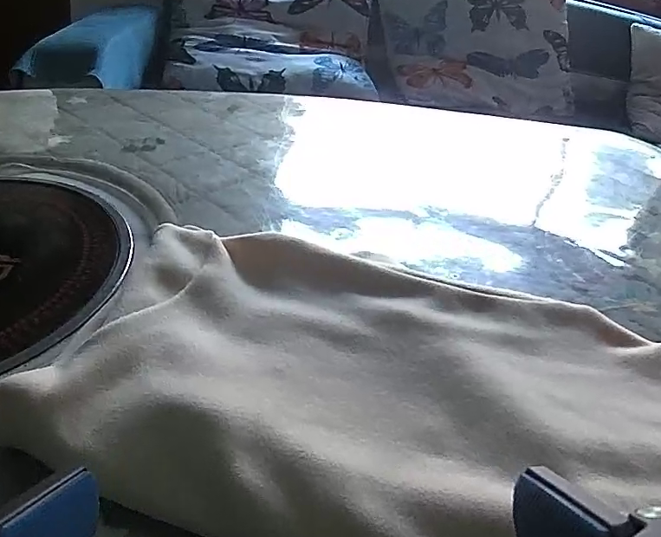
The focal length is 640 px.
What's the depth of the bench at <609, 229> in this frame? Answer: 434 mm
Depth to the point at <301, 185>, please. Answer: 438 mm
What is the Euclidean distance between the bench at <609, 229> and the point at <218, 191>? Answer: 275 mm
